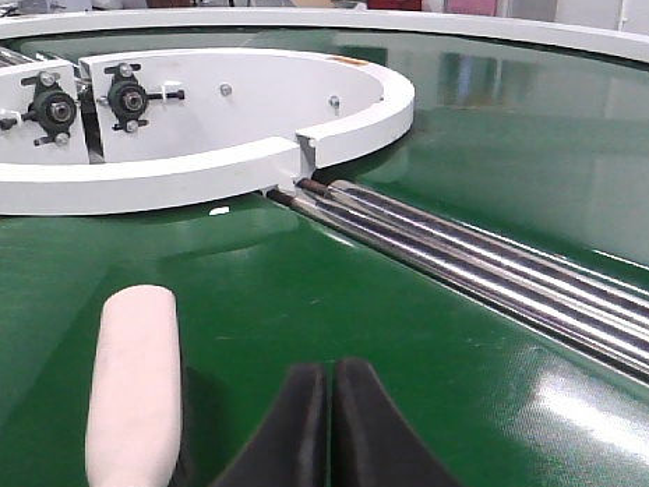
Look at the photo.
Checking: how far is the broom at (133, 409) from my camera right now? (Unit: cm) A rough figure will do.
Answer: Around 28 cm.
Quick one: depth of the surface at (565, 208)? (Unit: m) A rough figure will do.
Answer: Around 0.62 m.
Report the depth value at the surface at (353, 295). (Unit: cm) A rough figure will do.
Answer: Around 48 cm.
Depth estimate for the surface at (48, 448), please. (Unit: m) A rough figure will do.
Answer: Around 0.35 m.
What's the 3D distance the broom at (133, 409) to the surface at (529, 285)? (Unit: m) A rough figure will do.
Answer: Around 0.30 m.
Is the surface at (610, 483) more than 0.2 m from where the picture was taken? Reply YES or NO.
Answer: YES.
